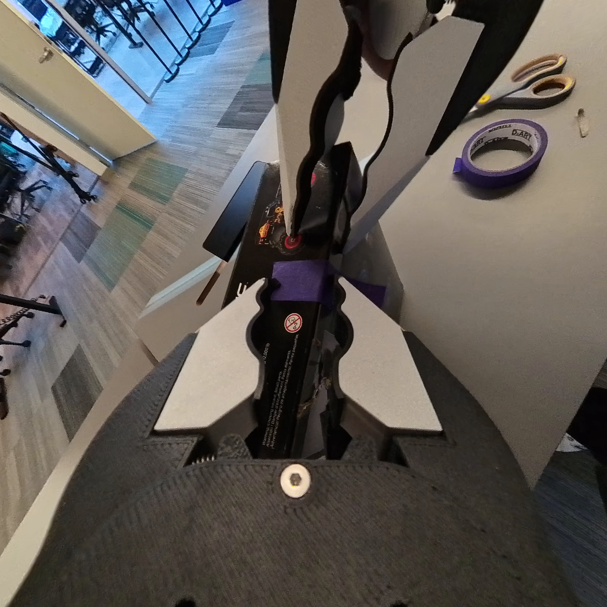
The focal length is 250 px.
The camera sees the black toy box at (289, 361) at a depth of 13.3 centimeters.
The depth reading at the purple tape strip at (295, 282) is 14.7 centimeters.
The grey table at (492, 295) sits 32.9 centimeters from the camera.
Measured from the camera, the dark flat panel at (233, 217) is 60.8 centimeters away.
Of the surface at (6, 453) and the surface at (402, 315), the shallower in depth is the surface at (402, 315).
